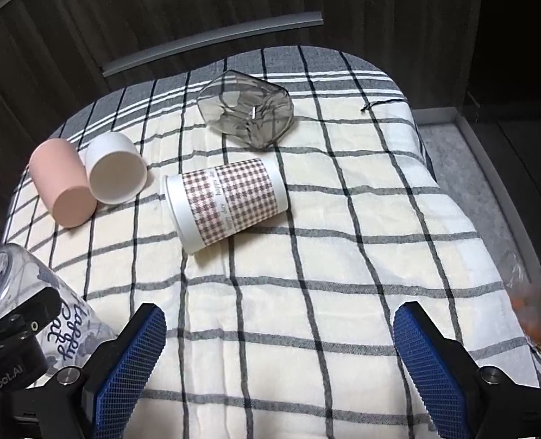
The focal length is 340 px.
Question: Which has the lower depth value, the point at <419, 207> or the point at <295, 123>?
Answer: The point at <419, 207>

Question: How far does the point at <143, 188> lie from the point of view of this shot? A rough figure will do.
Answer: Approximately 364 mm

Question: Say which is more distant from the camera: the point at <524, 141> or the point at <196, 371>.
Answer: The point at <524, 141>

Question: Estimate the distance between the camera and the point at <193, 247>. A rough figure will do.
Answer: Approximately 267 mm

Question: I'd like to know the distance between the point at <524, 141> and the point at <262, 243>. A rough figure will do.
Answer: Approximately 667 mm

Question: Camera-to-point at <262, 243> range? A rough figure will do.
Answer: Approximately 293 mm

